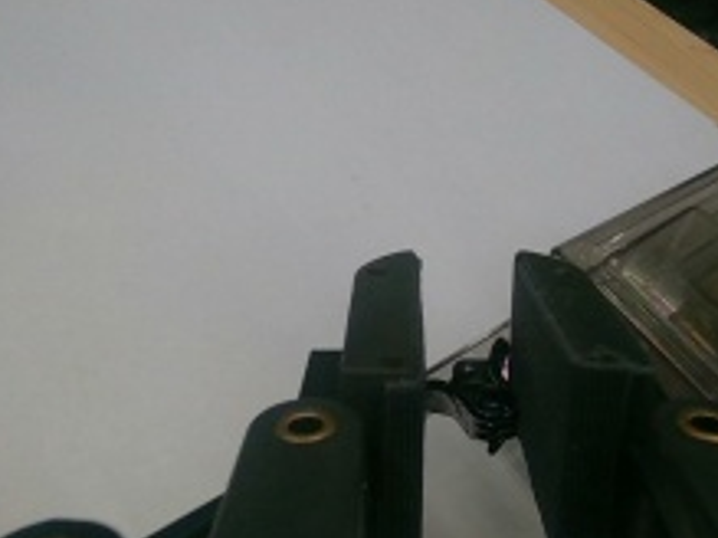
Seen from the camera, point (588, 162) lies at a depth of 14.8 in.
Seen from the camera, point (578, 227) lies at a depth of 13.5 in.
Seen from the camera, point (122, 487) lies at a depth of 9.8 in.
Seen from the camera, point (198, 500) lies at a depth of 9.8 in.
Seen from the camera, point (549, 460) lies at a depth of 3.1 in.
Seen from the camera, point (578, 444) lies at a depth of 2.9 in.
